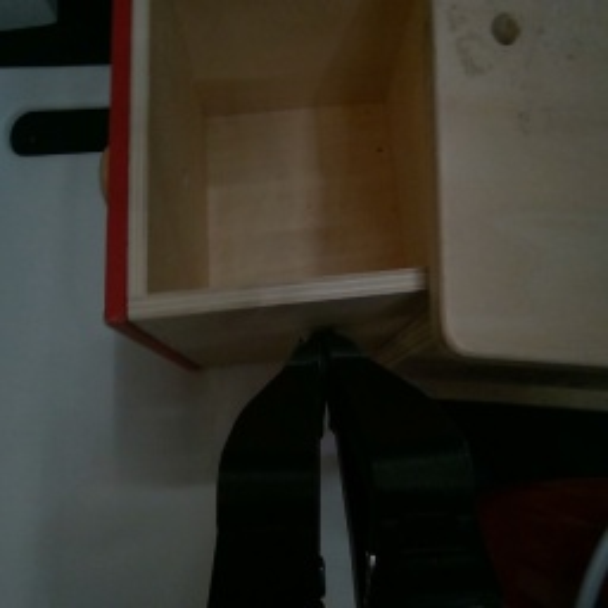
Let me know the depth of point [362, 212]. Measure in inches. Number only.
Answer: 8.1
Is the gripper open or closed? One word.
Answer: Closed
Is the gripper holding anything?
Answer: No, its jaws look empty, with the tips right by the side of a wooden drawer.
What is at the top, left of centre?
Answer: An empty wooden drawer with a red front
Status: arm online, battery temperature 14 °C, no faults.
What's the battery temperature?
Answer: The battery temperature is 14 °C.
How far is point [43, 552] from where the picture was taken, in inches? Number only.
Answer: 6.6
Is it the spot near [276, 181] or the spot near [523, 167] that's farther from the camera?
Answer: spot near [276, 181]
